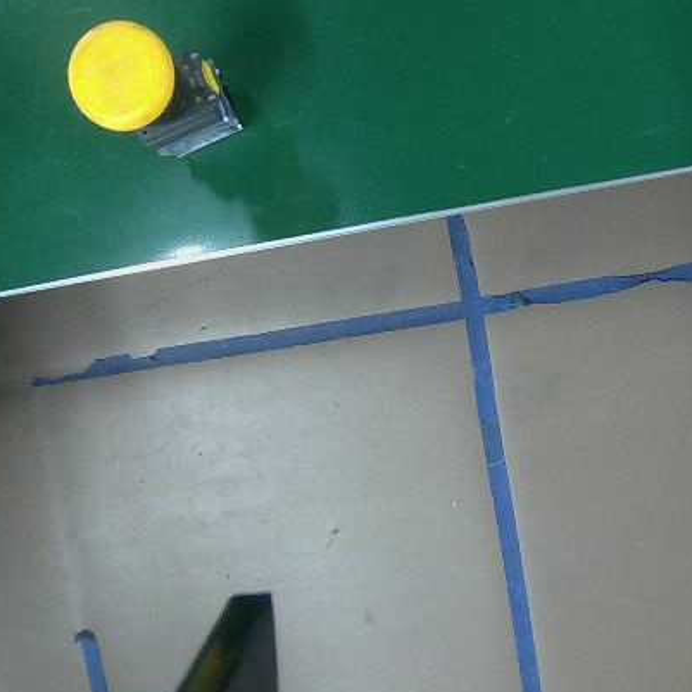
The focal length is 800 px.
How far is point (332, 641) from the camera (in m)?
0.452
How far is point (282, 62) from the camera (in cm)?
35.1
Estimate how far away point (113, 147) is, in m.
0.359
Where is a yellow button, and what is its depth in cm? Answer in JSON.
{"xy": [123, 66], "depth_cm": 28.9}
